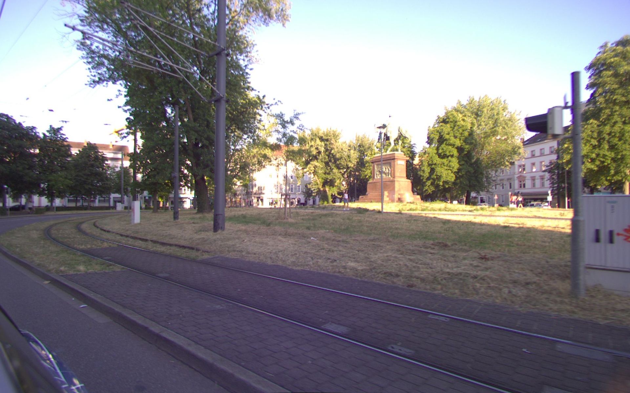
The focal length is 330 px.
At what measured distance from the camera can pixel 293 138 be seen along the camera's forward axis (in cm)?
1728

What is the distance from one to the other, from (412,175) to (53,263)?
54411 millimetres

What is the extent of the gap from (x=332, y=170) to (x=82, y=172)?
46230mm

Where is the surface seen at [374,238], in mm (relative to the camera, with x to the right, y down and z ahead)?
(1915, 1249, 9738)

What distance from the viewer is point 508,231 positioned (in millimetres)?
11041

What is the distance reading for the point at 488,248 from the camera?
8.21 m

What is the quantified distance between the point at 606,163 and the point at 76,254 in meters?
41.2

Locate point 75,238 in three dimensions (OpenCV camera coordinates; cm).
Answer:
(-1025, 183, 1430)

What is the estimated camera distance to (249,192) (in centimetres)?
4423

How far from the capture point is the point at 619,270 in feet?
15.5

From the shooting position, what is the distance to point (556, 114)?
4599 mm

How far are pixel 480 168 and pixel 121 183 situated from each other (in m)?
64.1

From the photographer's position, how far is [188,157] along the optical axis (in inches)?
1127

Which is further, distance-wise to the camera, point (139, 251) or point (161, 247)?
point (161, 247)

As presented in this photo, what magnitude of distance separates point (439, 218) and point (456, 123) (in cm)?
3751

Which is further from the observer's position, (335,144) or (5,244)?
(335,144)

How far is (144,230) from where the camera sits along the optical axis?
48.9 ft

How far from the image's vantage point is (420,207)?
30.6 meters

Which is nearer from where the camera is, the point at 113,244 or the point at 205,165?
the point at 113,244

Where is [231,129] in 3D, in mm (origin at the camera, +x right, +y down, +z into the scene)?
(-6531, -5334, 27096)

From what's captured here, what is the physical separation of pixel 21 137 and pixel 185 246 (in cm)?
5235

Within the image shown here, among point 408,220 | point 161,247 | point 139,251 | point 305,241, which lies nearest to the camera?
point 305,241

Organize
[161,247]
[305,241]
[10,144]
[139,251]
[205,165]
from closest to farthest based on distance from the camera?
[305,241]
[139,251]
[161,247]
[205,165]
[10,144]
